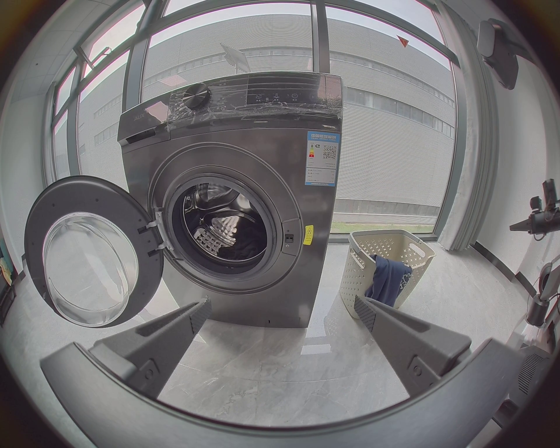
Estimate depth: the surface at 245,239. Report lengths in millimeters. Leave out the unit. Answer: 580
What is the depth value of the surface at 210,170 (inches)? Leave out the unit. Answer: 12.3
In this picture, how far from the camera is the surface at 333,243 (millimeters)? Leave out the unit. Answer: 1198
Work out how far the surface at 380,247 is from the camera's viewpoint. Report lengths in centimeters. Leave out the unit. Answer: 69.4
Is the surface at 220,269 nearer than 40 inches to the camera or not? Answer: yes
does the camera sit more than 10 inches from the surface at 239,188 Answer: yes
